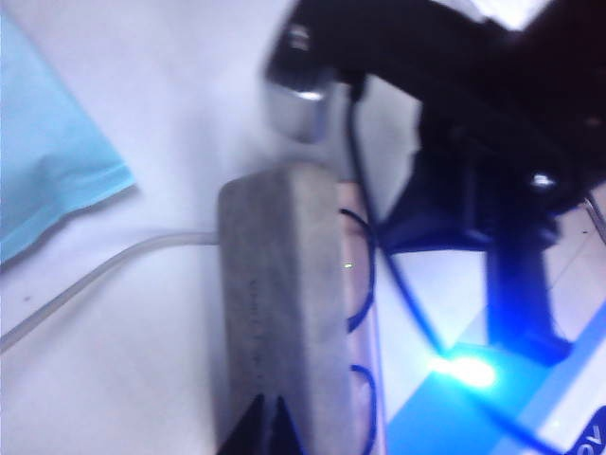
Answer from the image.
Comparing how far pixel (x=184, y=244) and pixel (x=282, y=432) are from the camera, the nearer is pixel (x=282, y=432).
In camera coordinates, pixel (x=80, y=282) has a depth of 18 cm.
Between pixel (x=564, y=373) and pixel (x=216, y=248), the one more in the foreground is pixel (x=216, y=248).
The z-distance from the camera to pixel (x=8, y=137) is 14 cm.
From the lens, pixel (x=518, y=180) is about 14 cm away.
